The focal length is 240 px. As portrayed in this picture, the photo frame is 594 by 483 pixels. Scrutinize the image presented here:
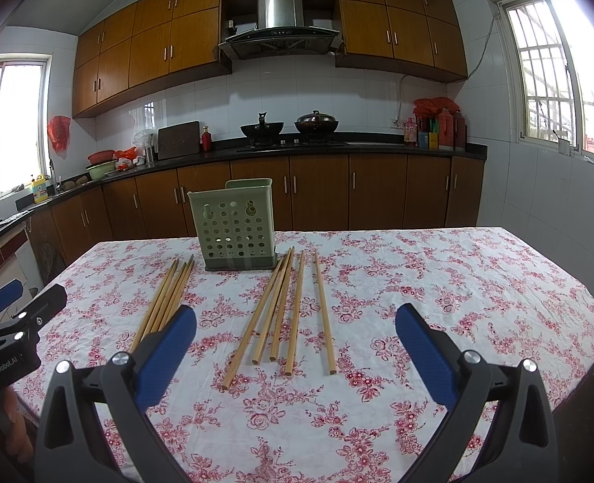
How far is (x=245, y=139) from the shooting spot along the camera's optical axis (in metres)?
1.879

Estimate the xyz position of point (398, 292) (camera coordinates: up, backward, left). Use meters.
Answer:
(-0.076, -0.329, -0.149)

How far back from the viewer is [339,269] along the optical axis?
0.400m

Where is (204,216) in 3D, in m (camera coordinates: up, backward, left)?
(0.039, -0.364, 0.147)

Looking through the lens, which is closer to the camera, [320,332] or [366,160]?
[320,332]

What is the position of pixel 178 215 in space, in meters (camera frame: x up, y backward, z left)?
(0.185, -1.560, 0.840)

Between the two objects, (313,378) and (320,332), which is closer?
(313,378)

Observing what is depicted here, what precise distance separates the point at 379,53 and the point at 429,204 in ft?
3.922

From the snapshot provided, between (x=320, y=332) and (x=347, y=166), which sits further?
(x=347, y=166)

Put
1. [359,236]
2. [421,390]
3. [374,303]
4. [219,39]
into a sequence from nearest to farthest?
[421,390] < [374,303] < [359,236] < [219,39]

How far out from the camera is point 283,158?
1435mm

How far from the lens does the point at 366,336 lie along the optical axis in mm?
259

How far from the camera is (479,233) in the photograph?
511 millimetres

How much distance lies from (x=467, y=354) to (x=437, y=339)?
1.5cm

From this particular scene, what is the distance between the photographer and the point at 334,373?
0.704 feet

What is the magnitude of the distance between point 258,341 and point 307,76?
2071 mm

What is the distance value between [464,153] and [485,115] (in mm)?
426

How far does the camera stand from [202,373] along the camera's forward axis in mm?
213

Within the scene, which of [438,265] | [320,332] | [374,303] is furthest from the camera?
[438,265]

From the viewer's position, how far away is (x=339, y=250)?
0.464m

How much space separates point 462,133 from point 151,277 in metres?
2.244

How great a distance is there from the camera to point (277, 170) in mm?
1465

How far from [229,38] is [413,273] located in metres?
1.778
